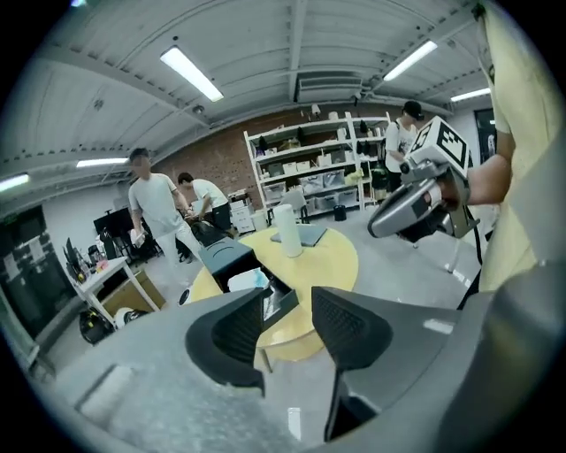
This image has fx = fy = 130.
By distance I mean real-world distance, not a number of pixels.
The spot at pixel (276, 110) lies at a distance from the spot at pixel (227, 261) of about 3.31 meters.
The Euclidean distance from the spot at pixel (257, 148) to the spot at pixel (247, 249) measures 2.65 meters.
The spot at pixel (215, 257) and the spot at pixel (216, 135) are 3.47 meters apart.
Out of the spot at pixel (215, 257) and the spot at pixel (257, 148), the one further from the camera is the spot at pixel (257, 148).
